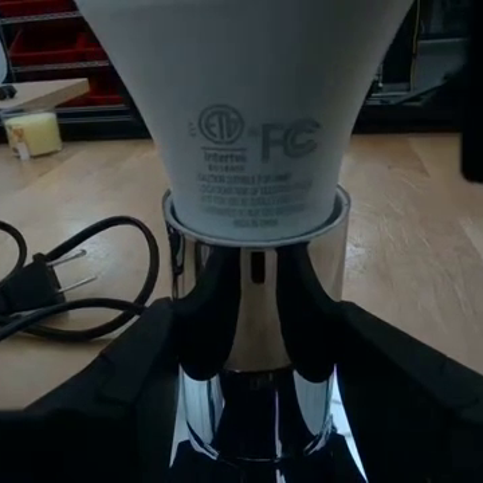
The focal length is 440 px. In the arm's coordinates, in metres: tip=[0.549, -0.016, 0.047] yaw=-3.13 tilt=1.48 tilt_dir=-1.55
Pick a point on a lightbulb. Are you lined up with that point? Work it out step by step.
Lightbulb: at (247, 71)
Spot straight below the gripper: (262, 448)
Gap right in the picture ≈ -0.002 m
Gap up in the picture ≈ -0.026 m, ignoring height (the point only appears above the landing spot because of the viewpoint)
Picture right, in the arm's axes = (cos(yaw), sin(yaw)) = (cos(-3.13), sin(-3.13)) = (-1.000, -0.012)
Picture up, in the arm's axes = (-sin(yaw), cos(yaw)) = (0.012, -1.000)
Move = gap right × picture right + gap up × picture up = -0.002 × (-1.000, -0.012) + (-0.026) × (0.012, -1.000) = (0.002, 0.026) m
Goal = tip + move = (0.549, -0.016) + (0.002, 0.026) = (0.551, 0.010) m
Length of the move = √(0.002² + 0.026²) = 0.026 m
Lined up (within 0.02 m)? 0.026 ≥ 0.02, so no
